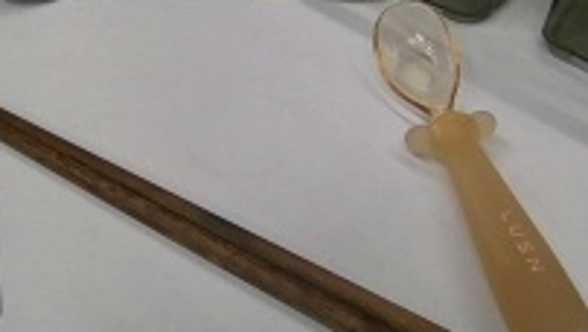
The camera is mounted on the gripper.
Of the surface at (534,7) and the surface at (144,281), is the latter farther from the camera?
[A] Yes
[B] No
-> B
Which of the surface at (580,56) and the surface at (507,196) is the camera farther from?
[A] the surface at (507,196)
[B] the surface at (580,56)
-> B
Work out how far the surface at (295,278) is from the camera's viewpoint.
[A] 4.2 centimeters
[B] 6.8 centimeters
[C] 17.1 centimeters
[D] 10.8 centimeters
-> C
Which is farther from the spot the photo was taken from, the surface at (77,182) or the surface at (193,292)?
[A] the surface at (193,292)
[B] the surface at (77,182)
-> B
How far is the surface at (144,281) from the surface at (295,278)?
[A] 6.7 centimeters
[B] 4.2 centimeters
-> B
